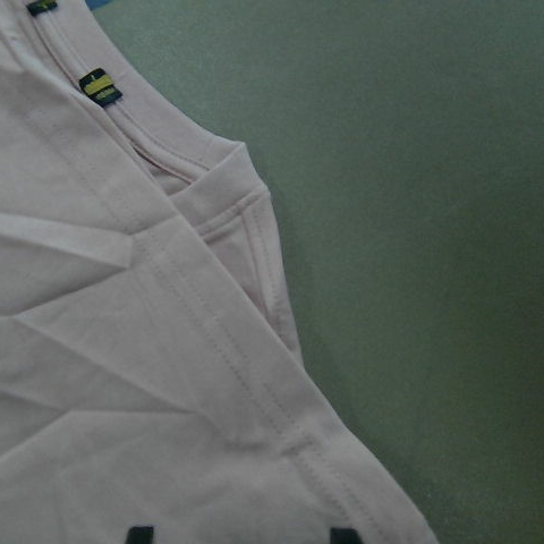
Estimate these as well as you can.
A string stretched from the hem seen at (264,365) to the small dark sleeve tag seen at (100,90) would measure 13 centimetres.
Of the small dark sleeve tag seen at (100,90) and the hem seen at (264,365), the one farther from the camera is the small dark sleeve tag.
